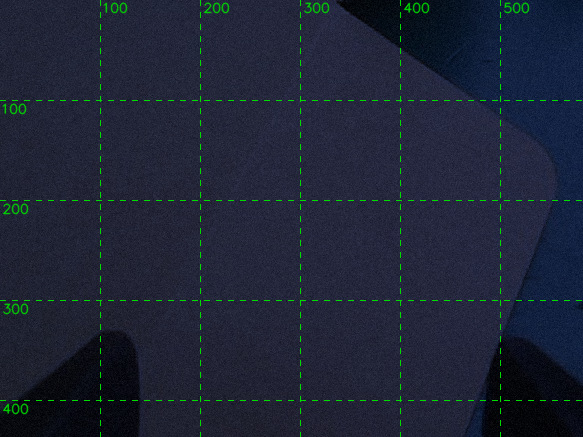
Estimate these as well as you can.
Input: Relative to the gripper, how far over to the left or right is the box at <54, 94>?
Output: 10.1 cm to the left
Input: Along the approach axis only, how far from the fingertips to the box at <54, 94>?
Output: 18.4 cm
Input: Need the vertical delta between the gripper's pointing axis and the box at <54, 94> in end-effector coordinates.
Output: 0.6 cm up
